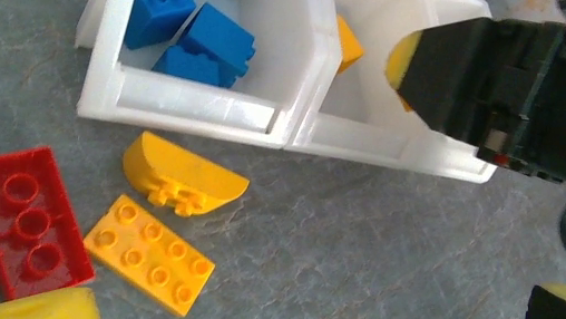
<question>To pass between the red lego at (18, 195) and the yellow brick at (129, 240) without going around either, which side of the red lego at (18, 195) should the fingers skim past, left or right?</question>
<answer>right</answer>
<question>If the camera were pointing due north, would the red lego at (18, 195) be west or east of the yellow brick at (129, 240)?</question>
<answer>west</answer>
